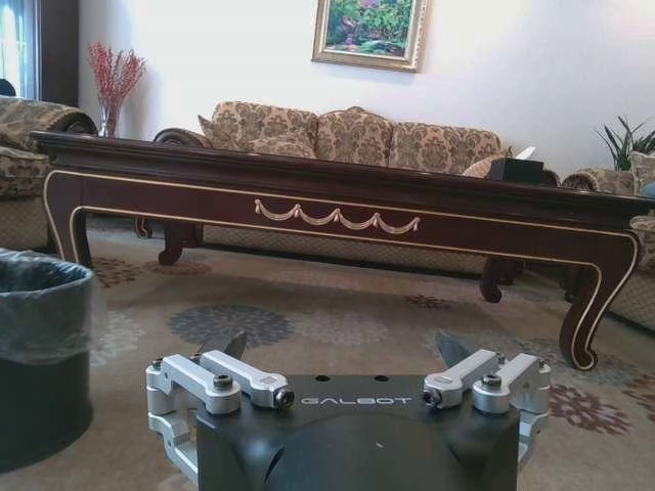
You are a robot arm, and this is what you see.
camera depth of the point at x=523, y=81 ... 297.0 cm.
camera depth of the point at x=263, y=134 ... 277.1 cm.
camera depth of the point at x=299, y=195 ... 110.3 cm.
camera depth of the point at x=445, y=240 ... 111.2 cm.
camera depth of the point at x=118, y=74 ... 295.3 cm.
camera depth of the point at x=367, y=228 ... 111.3 cm.
